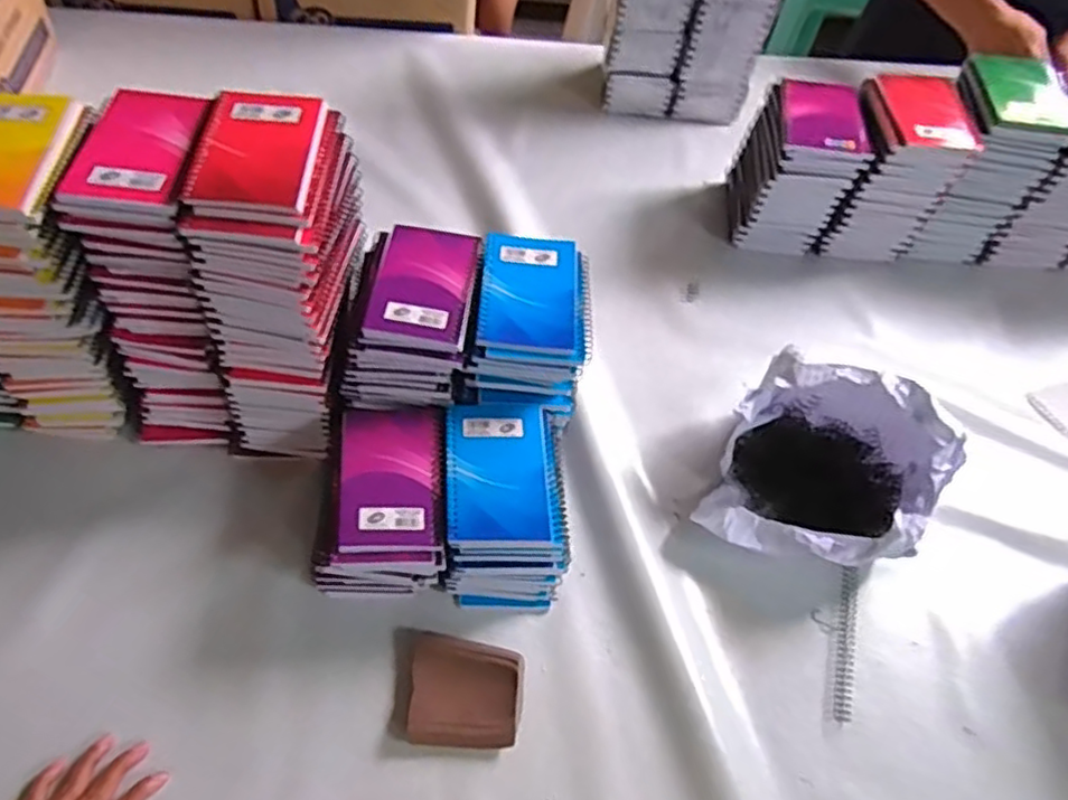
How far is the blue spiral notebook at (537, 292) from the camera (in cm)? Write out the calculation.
Edges: (531, 237), (531, 362)
Physical size ≈ 10.8 cm
Apparent size = 362 - 237 = 125 px
Focal length ≈ 720 px
Depth = focal length * physical size / apparent size = 720 * 10.8 / 125 = 62.2 cm
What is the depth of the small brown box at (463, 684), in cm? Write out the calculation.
Edges: (407, 691), (521, 691)
Physical size ≈ 9.3 cm
Apparent size = 521 - 407 = 114 px
Depth = focal length * physical size / apparent size = 720 * 9.3 / 114 = 58.7 cm
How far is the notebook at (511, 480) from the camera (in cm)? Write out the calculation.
Edges: (502, 405), (502, 552)
Physical size ≈ 12.1 cm
Apparent size = 552 - 405 = 147 px
Depth = focal length * physical size / apparent size = 720 * 12.1 / 147 = 59.3 cm
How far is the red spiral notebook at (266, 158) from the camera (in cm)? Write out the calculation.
Edges: (270, 93), (241, 219)
Physical size ≈ 9.4 cm
Apparent size = sqrt((270 - 241)^2 + (219 - 93)^2) = 129 px
Depth = focal length * physical size / apparent size = 720 * 9.4 / 129 = 52.5 cm
